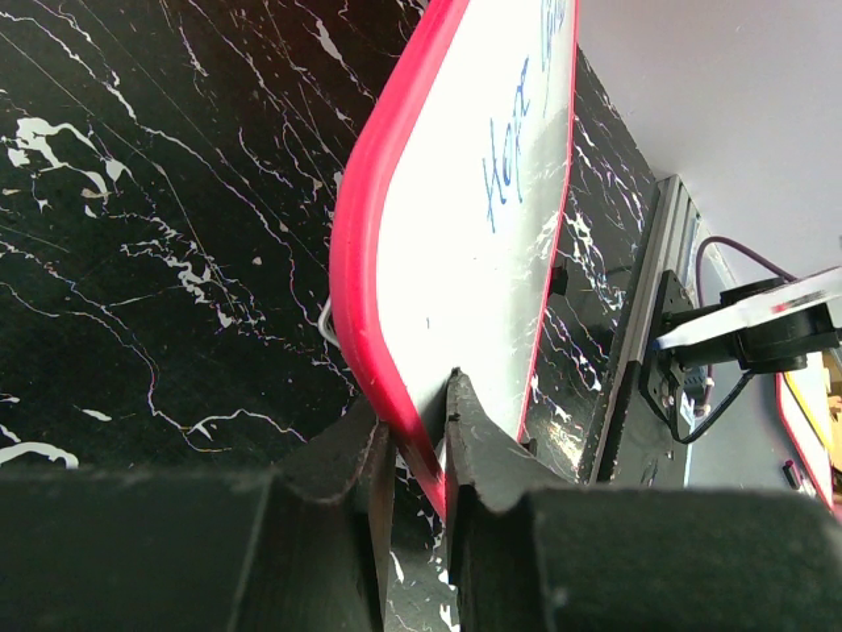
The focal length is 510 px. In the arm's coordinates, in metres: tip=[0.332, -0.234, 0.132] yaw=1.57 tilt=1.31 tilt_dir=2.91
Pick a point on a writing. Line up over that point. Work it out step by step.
Writing: at (501, 171)
Spot straight below the gripper: (243, 432)
Error right in the picture: about 0.021 m
Error up in the picture: about 0.075 m
Picture right, in the arm's axes = (cos(yaw), sin(yaw)) = (cos(1.57), sin(1.57)) = (0.001, 1.000)
Picture up, in the arm's axes = (-sin(yaw), cos(yaw)) = (-1.000, 0.001)
Move = error right * picture right + error up * picture up = 0.021 * (0.001, 1.000) + 0.075 * (-1.000, 0.001) = (-0.075, 0.021) m
New position = tip + move = (0.332, -0.234) + (-0.075, 0.021) = (0.257, -0.213) m
Distance to move = sqrt((-0.075)^2 + 0.021^2) = 0.078 m
Lined up already (within 0.02 m)? 0.078 >= 0.02, so no
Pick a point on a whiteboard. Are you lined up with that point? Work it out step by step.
Whiteboard: at (454, 187)
Spot straight below the gripper: (243, 432)
Error right in the picture: about -0.020 m (as if seen from straight overhead; perspective puts the point's pixel right of the landing spot)
Error up in the picture: about 0.040 m
Picture right, in the arm's axes = (cos(yaw), sin(yaw)) = (cos(1.57), sin(1.57)) = (0.001, 1.000)
Picture up, in the arm's axes = (-sin(yaw), cos(yaw)) = (-1.000, 0.001)
Move = error right * picture right + error up * picture up = -0.020 * (0.001, 1.000) + 0.040 * (-1.000, 0.001) = (-0.040, -0.020) m
New position = tip + move = (0.332, -0.234) + (-0.040, -0.020) = (0.292, -0.254) m
Distance to move = sqrt((-0.040)^2 + (-0.020)^2) = 0.045 m
Lined up (within 0.02 m)? 0.045 >= 0.02, so no
